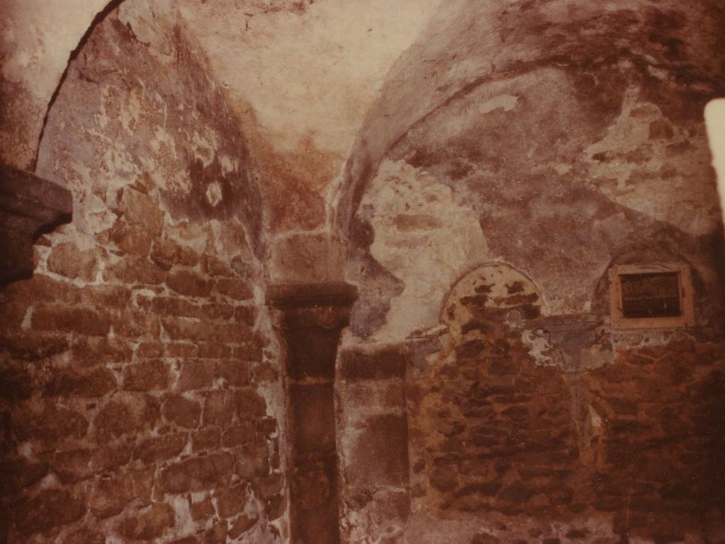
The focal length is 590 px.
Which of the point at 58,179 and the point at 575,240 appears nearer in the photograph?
the point at 58,179

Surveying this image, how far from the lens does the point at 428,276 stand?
12.7 feet

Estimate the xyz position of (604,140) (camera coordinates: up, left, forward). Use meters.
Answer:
(0.84, -1.53, 3.76)

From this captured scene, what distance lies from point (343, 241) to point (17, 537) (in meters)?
2.25

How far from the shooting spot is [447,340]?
3791mm

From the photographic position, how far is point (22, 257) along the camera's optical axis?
186 centimetres

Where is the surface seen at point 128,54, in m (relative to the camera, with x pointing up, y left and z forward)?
(0.91, 0.98, 2.50)

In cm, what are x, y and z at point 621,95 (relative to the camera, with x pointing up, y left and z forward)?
(111, -163, 373)

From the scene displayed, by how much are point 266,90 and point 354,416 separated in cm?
203

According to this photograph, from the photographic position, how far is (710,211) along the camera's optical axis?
354 centimetres

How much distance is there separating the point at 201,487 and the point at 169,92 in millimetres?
1801

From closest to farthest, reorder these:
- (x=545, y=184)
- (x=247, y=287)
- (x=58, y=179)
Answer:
(x=58, y=179)
(x=247, y=287)
(x=545, y=184)

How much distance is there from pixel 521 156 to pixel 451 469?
204 cm

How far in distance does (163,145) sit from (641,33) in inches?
106

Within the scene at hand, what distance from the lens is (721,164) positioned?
3545mm

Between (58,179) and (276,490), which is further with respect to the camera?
(276,490)

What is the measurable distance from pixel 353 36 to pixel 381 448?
240 centimetres

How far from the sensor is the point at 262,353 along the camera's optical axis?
3315 millimetres

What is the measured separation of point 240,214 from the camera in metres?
3.20

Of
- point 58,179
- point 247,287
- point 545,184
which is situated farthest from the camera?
point 545,184

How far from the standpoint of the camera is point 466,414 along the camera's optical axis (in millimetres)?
3688

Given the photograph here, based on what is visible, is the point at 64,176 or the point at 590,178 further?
the point at 590,178

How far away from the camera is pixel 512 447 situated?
361 centimetres
